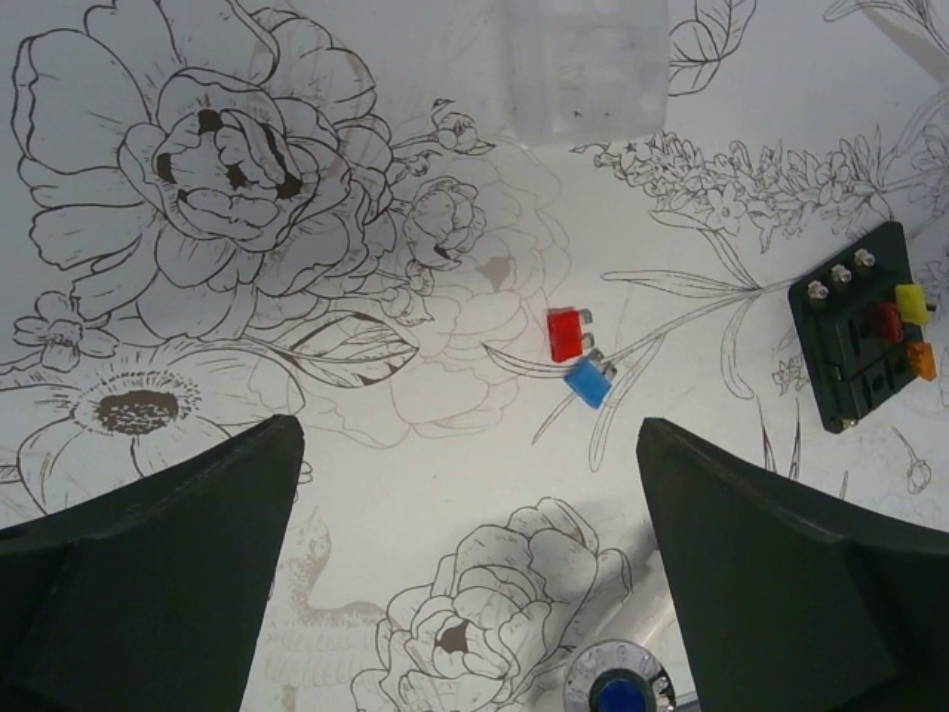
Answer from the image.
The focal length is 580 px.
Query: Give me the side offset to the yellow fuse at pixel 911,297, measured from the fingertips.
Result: 201 millimetres to the right to line up with the yellow fuse at pixel 911,297.
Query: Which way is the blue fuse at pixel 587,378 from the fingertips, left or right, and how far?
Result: 52 millimetres to the right or so.
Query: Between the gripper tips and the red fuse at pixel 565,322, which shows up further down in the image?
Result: In the image, the gripper tips appear further down.
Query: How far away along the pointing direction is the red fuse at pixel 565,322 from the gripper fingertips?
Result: 74 millimetres in the pointing direction.
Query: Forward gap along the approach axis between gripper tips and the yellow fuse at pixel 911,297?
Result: About 102 millimetres.
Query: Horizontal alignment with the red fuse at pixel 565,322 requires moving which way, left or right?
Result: The answer is right.
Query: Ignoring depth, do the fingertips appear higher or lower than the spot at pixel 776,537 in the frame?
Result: The fingertips are higher in the frame.
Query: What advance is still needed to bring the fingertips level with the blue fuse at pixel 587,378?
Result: Approx. 63 millimetres.
